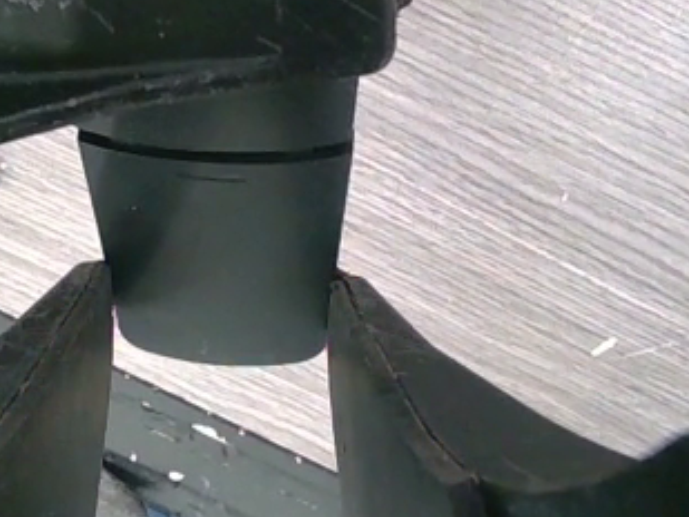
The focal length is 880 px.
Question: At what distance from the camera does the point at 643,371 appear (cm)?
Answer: Close to 28.2 centimetres.

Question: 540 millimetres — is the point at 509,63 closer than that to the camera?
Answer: yes

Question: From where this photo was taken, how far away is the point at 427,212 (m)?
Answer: The camera is 0.257 metres from the point at 427,212.

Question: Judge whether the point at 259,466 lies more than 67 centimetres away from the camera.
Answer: no

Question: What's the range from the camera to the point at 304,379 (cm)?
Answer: Close to 29.9 centimetres.

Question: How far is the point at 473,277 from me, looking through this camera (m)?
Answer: The camera is 0.268 metres from the point at 473,277.

